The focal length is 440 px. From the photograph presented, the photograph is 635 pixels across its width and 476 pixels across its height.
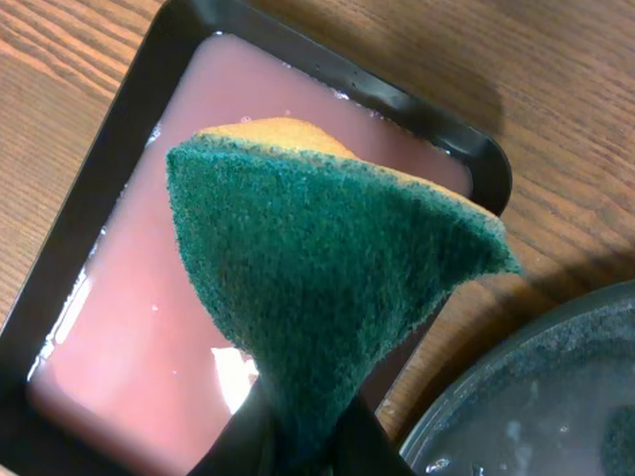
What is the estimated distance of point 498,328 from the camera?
9.77 inches

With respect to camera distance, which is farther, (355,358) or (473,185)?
(473,185)

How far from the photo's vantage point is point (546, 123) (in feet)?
0.78

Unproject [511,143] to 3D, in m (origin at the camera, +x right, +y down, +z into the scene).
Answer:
(0.105, -0.051, 0.240)

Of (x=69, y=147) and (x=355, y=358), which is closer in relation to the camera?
(x=355, y=358)

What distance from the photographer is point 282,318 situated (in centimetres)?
7.3

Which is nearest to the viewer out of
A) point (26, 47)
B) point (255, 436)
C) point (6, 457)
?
point (255, 436)

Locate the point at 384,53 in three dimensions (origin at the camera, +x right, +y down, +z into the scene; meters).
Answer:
(0.037, -0.101, 0.241)

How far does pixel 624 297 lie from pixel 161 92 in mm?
269

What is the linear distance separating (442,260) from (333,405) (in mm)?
30

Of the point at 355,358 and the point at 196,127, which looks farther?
the point at 196,127

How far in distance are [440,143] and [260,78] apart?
0.10m

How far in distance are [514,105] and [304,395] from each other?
0.22 metres

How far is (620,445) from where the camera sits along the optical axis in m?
0.24

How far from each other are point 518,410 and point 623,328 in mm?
70

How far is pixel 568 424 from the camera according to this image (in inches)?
9.58

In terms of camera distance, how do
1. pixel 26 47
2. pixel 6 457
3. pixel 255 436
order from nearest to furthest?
pixel 255 436
pixel 6 457
pixel 26 47

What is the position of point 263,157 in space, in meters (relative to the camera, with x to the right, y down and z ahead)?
(-0.008, -0.013, 0.068)

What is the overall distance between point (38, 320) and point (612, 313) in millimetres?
315

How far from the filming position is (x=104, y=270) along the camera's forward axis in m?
0.26

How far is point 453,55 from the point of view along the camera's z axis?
238mm

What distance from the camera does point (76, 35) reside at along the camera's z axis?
0.25m

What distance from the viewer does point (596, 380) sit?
0.24m
